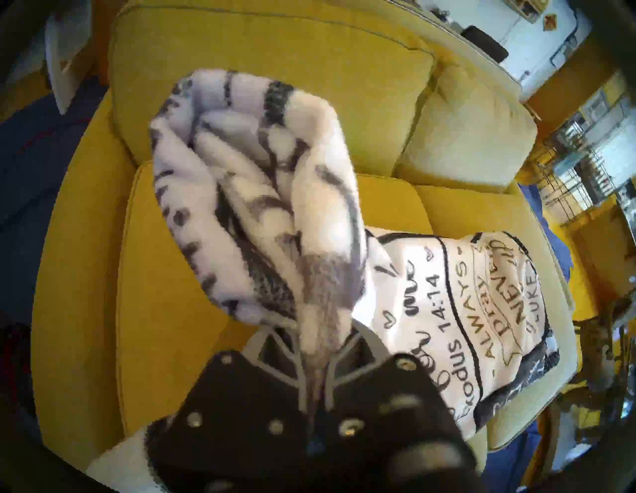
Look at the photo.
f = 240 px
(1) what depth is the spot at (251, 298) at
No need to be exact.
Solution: 9 cm
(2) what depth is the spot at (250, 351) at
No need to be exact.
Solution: 8 cm
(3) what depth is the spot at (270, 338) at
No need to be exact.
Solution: 9 cm
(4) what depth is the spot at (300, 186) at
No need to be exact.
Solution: 10 cm
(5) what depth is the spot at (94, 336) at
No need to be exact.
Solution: 28 cm
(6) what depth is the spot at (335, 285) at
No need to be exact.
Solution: 9 cm
